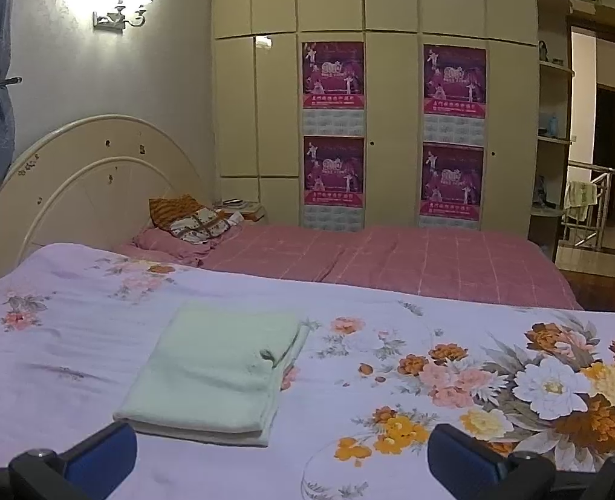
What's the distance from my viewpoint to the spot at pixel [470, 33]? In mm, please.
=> 2357 mm
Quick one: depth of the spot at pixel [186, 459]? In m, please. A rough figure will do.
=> 0.41 m
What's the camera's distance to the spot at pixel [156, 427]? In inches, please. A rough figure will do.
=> 18 in
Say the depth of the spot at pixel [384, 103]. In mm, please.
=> 2616 mm
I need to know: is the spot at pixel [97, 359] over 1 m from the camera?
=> no
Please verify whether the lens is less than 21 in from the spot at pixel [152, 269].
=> no
